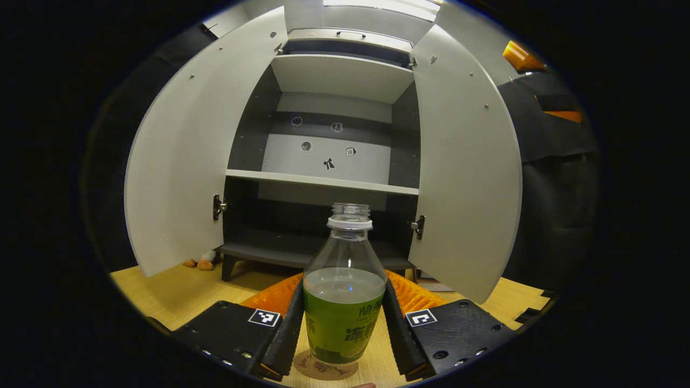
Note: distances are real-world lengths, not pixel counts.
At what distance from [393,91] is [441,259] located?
0.627 meters

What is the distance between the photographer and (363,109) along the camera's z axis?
60.9 centimetres

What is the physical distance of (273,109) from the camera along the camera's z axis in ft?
1.727

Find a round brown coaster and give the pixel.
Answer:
[326,371]

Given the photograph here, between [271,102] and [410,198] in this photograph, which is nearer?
[410,198]

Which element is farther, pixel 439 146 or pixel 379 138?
pixel 379 138

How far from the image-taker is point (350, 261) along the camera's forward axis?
4.07 inches

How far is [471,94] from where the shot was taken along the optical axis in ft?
0.620

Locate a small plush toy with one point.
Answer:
[199,263]

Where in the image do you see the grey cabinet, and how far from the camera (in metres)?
(323, 184), 0.340 metres

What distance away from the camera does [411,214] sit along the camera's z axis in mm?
413

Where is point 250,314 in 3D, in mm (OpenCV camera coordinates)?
(-52, 72, 61)

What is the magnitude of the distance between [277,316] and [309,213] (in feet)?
1.744

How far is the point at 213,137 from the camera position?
0.230 m

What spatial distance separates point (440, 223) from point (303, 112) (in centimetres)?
61.4

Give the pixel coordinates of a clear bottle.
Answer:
[345, 285]

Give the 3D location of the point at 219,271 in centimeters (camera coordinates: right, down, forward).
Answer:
(-38.7, 25.1, 36.5)

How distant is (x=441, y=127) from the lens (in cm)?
29.9

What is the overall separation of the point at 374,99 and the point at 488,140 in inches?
22.14

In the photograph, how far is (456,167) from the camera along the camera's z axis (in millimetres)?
261

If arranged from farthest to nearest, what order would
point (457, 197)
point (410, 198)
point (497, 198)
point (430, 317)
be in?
point (410, 198) > point (457, 197) > point (497, 198) > point (430, 317)
